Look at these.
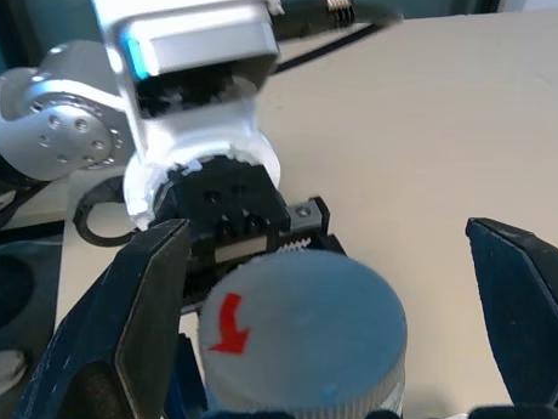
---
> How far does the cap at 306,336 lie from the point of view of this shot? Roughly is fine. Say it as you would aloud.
twelve centimetres
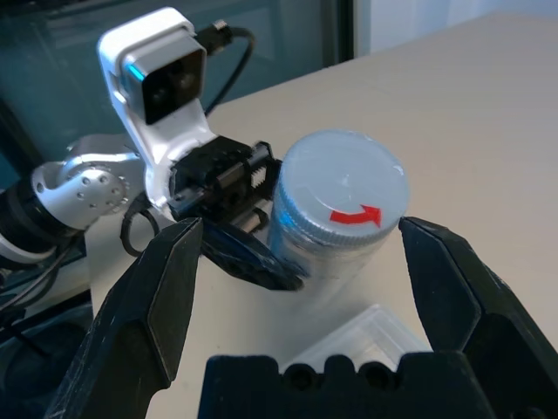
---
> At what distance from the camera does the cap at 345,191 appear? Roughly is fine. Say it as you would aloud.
fifteen centimetres
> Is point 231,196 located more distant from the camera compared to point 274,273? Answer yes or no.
yes
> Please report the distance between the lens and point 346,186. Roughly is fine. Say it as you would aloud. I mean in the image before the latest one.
forty-eight centimetres
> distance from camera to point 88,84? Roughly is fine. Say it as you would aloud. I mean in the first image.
twenty-five centimetres
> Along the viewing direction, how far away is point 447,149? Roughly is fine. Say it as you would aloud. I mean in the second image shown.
fifty-two centimetres
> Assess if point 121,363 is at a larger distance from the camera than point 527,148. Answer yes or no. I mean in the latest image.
no
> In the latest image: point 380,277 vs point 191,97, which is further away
point 380,277
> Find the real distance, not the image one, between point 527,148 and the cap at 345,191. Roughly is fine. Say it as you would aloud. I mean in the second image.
forty-nine centimetres
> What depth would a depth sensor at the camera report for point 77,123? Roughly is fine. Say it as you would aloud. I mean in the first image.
twenty-five centimetres
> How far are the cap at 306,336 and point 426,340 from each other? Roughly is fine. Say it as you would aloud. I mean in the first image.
twenty-six centimetres
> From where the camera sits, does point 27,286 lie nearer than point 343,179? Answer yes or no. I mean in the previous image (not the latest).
no
